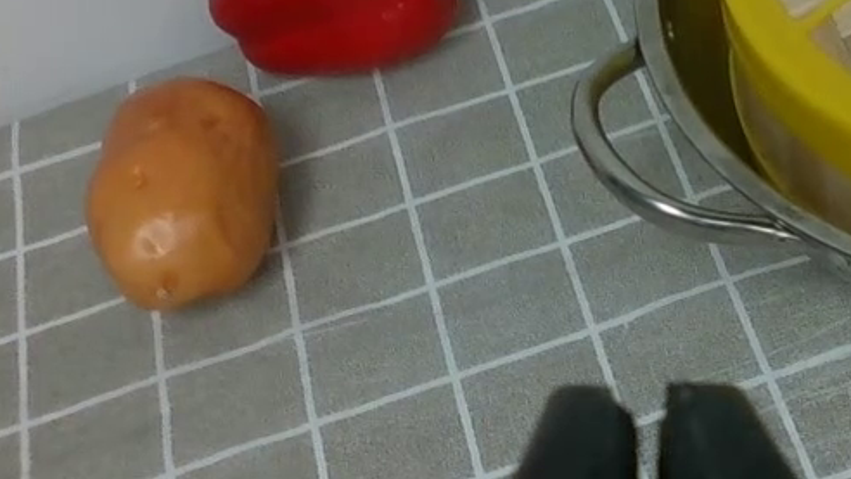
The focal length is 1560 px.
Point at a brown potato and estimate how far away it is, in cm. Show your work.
Pixel: (184, 187)
Endpoints: (182, 78), (182, 306)
Apparent size = 306 - 78 = 228 px
Actual size ~ 7.9 cm
Depth = focal length * actual size / apparent size = 1560 * 7.9 / 228 = 54.1 cm
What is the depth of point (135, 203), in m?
0.508
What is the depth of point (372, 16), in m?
0.568
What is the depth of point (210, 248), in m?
0.511
